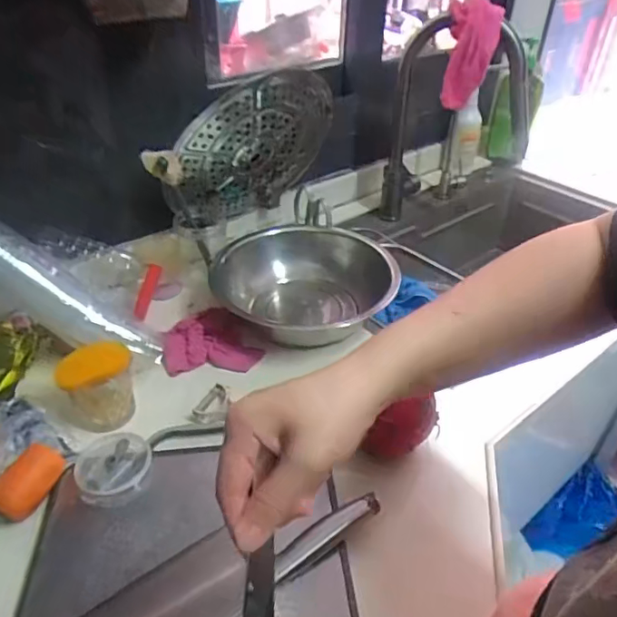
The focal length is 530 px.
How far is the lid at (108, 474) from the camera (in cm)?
59.5
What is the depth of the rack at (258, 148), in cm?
87.9
